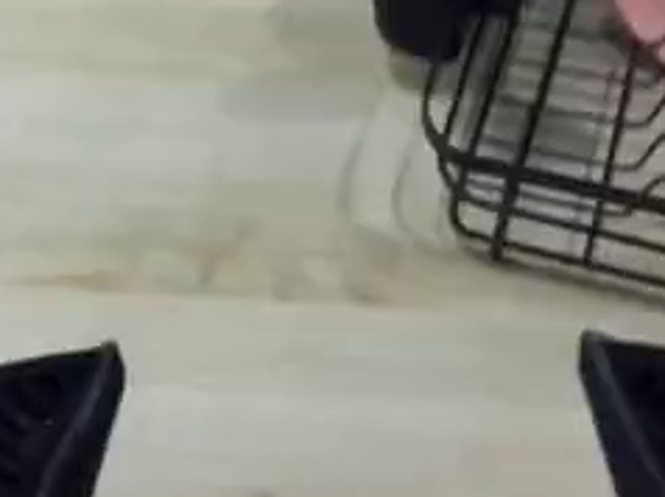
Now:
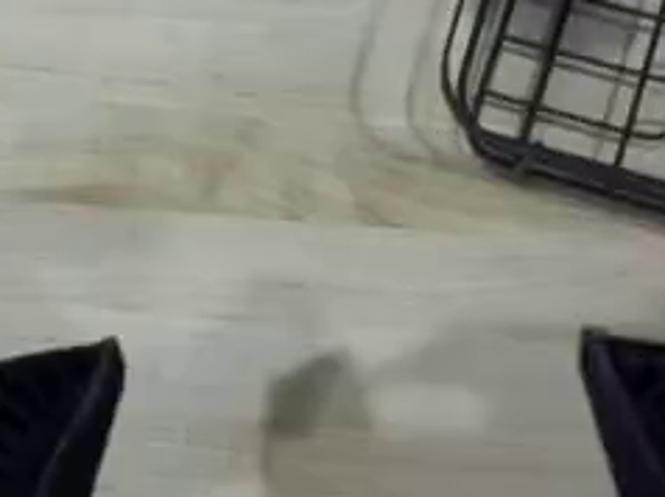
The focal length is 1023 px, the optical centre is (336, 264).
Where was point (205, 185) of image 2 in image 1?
[203, 272]
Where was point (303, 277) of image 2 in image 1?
[294, 351]
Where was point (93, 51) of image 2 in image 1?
[104, 163]
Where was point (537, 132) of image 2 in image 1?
[514, 224]
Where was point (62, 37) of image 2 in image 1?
[76, 153]
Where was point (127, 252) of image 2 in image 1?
[123, 331]
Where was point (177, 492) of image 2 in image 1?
out of view
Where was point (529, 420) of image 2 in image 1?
[525, 483]
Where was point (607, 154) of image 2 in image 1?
[580, 242]
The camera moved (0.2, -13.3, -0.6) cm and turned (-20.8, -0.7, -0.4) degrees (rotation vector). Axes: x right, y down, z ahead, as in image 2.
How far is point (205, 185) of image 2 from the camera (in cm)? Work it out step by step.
Same point in image 1: (203, 272)
Lens distortion: small
Corrected for the turn = (203, 272) rotated by (20.8, 0.7, 0.4) degrees = (209, -116)
Shift in y = -116 - 185 = -301 px
Pixels from centre = -116 - 264 = -380 px
Depth = (focal length * move down - pixels from centre * move ahead) / shift = (1023 * (-13.3) - (-380) * (-0.6)) / (-301) = (-13605.9 - 228) / (-301) = -13833.9 / (-301) = 46.0 cm
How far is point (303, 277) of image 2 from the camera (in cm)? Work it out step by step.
Same point in image 1: (294, 351)
Lens distortion: small
Corrected for the turn = (294, 351) rotated by (20.8, 0.7, 0.4) degrees = (306, -28)
Shift in y = -28 - 277 = -305 px
Pixels from centre = -28 - 264 = -292 px
Depth = (focal length * move down - pixels from centre * move ahead) / shift = (1023 * (-13.3) - (-292) * (-0.6)) / (-305) = (-13605.9 - 175.2) / (-305) = -13781.1 / (-305) = 45.2 cm
